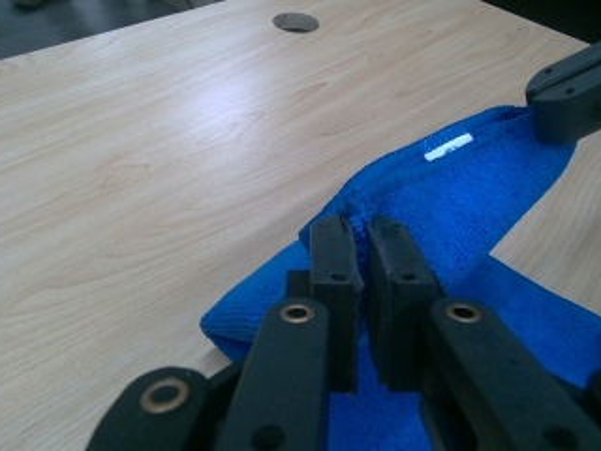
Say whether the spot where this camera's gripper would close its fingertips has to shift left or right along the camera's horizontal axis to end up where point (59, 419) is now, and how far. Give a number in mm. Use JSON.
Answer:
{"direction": "left", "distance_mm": 113}

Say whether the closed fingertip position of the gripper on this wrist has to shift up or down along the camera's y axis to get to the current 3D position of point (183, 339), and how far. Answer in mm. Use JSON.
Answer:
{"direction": "down", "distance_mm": 47}

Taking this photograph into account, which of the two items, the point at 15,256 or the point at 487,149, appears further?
the point at 15,256

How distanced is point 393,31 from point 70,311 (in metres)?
0.404

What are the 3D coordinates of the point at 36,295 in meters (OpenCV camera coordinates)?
(-0.132, 0.035, 0.206)

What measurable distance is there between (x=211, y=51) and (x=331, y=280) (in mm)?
355

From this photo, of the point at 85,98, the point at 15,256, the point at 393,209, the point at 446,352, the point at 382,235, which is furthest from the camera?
the point at 85,98

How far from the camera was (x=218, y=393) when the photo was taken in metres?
0.062

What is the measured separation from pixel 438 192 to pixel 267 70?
27.4 cm

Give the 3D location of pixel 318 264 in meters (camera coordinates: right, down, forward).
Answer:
(0.004, 0.008, 0.084)

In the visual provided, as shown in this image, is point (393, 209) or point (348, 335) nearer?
point (348, 335)

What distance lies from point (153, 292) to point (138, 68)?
0.224 meters

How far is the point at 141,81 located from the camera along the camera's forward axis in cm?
33.6

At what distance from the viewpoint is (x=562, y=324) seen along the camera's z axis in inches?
8.10

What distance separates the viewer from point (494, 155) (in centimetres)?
14.6

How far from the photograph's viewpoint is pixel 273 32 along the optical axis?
1.348 ft

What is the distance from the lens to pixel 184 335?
198 mm

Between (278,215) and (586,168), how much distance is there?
0.799 feet

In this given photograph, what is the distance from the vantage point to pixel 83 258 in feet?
0.728

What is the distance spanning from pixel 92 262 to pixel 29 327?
0.042m

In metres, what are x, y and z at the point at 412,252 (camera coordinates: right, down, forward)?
(0.023, 0.006, 0.085)

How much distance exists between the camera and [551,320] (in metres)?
0.208

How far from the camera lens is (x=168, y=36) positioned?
15.32 inches

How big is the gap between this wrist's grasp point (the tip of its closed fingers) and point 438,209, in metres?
0.035

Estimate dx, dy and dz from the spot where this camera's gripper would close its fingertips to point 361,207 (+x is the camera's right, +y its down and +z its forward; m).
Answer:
(0.004, -0.012, 0.001)

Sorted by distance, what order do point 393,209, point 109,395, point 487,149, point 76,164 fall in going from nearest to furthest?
point 393,209, point 487,149, point 109,395, point 76,164

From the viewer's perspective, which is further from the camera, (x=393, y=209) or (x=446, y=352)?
(x=393, y=209)
